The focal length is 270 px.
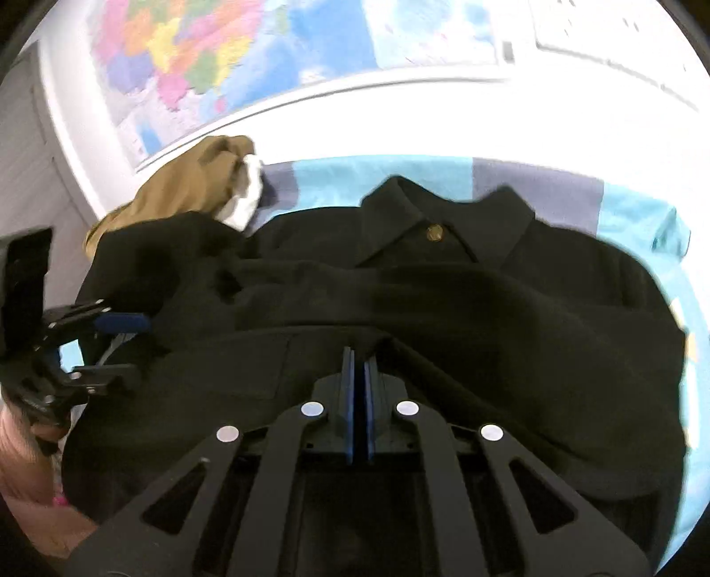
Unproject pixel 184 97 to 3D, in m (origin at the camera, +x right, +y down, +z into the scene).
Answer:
(-0.316, -0.356, 0.336)

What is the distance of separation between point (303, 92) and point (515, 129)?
0.267 metres

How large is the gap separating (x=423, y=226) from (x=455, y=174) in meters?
0.140

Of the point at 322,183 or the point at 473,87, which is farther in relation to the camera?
the point at 322,183

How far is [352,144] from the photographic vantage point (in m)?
0.327

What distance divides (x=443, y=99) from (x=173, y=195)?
35.2 centimetres

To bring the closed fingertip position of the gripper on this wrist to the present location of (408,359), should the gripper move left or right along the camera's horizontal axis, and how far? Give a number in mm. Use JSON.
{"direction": "right", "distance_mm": 25}

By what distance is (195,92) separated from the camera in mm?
322

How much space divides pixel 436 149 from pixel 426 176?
3.7 cm

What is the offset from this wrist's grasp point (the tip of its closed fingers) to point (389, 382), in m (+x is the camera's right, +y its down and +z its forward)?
(0.012, -0.002, -0.033)

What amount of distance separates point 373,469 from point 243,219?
1.159ft

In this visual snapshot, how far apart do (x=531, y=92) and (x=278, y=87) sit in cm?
31.8

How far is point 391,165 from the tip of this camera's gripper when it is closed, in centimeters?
27.0

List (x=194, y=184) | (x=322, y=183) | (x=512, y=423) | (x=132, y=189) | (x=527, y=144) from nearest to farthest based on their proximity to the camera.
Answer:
(x=512, y=423), (x=527, y=144), (x=194, y=184), (x=322, y=183), (x=132, y=189)

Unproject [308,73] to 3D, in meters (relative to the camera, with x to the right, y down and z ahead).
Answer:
(-0.060, -0.276, 0.263)

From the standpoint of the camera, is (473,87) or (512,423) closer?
(512,423)

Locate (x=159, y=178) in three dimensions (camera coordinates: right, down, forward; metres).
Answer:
(-0.288, -0.163, 0.299)

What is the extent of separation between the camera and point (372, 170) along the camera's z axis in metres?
0.328

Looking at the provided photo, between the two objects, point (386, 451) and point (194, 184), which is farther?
point (194, 184)

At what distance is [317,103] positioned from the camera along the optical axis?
295 millimetres

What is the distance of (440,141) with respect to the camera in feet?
0.908

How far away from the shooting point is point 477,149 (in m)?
0.263

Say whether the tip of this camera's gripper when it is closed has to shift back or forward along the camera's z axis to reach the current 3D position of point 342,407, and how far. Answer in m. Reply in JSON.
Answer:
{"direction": "back", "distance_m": 0.048}

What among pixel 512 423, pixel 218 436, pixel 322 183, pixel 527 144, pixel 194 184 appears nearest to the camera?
pixel 218 436

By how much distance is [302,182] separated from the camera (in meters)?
0.384

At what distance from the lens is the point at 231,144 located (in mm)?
365

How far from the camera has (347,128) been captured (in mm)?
311
